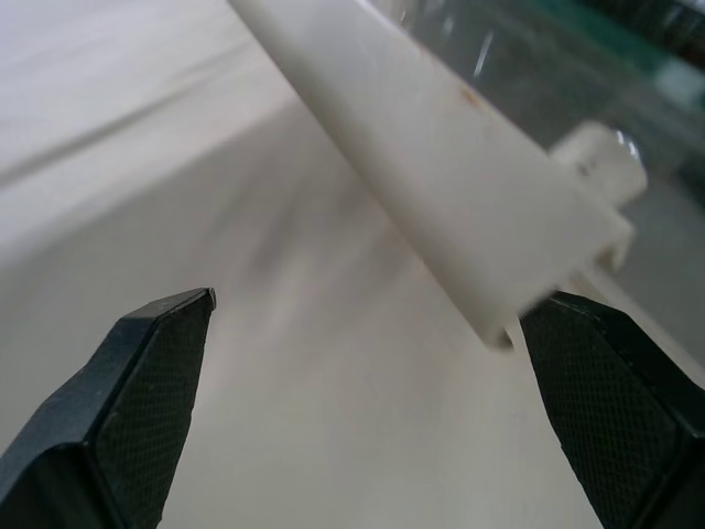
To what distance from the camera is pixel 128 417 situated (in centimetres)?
6.2

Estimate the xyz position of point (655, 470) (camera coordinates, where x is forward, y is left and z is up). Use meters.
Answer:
(0.059, -0.042, -0.028)

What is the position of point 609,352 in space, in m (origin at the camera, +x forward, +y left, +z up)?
(0.068, -0.042, -0.014)

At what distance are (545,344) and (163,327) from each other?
7.2cm

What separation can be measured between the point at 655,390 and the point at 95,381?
0.263 ft

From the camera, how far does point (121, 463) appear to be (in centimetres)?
6.1

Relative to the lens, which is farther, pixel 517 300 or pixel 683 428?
pixel 517 300

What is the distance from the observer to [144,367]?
0.217ft

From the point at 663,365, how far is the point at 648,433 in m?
0.011

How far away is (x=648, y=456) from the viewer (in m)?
0.060

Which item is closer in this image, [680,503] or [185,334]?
[680,503]

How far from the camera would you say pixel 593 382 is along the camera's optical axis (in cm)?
7.2

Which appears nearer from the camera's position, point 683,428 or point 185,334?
point 683,428

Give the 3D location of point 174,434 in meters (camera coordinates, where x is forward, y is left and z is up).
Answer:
(0.077, 0.031, -0.030)

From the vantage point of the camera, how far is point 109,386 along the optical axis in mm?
61

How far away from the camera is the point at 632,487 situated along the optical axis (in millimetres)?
62

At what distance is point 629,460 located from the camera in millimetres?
63

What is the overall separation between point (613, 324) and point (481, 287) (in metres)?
0.022

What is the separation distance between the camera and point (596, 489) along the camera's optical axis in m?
0.071

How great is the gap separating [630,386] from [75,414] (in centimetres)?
7.9
